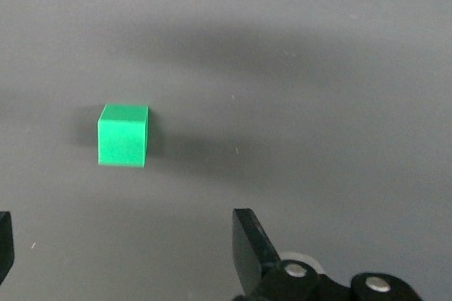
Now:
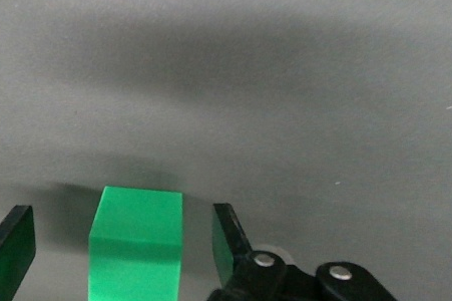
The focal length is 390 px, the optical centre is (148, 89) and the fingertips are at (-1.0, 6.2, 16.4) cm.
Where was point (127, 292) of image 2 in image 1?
[120, 151]
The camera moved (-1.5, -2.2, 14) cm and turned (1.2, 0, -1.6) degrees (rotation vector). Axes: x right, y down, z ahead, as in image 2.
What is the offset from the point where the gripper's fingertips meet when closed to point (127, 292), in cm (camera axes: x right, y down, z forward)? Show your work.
In image 1: (120, 151)
Lens distortion: small
Corrected for the turn = (120, 151) rotated by (-1.2, 0, 1.6) degrees = (118, 159)
Disparity in y = 159 - 292 = -133 px
Pixels from centre = 159 - 89 = 70 px
Depth = (focal length * move down - pixels from centre * move ahead) / disparity = (390 * (-2.2) - 70 * 14) / (-133) = (-858 - 980) / (-133) = -1838 / (-133) = 13.8 cm
Right of the camera = (x - centre x) * depth / focal length = (127 - 148) * 13.8 / 390 = -0.7 cm
Down from the camera = (y - centre y) * depth / focal length = (292 - 89) * 13.8 / 390 = 7.2 cm
From the fingertips = (right, down, depth) - fingertips = (-0.7, 7.2, 13.8) - (-1.0, 6.2, 16.4) = (0.3, 1.0, -2.6) cm
Would the fingertips close on that exact spot? maybe
